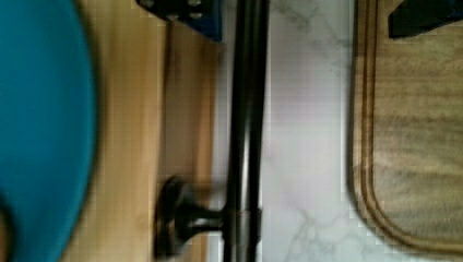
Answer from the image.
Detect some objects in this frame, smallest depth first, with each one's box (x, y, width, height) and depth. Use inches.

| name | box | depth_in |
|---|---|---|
| blue plate | [0, 0, 96, 262] | 6.9 |
| black metal rail | [154, 0, 116, 262] | 7.9 |
| wooden cutting board | [352, 0, 111, 260] | 10.2 |

